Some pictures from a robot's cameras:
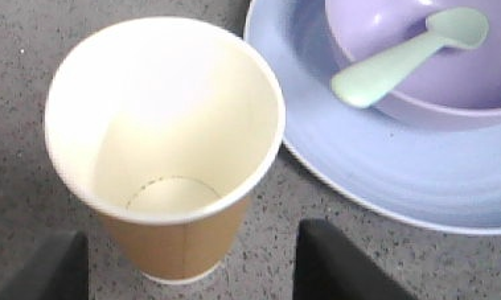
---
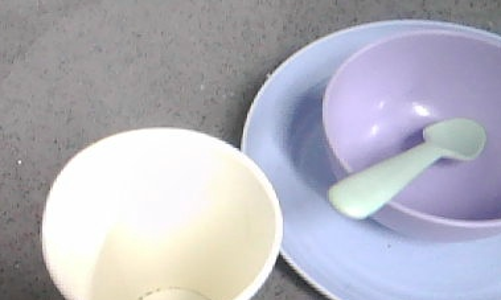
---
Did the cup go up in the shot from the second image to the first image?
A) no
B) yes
B)
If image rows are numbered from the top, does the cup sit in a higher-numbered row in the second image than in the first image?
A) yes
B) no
A)
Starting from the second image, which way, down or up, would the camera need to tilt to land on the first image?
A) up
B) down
B)
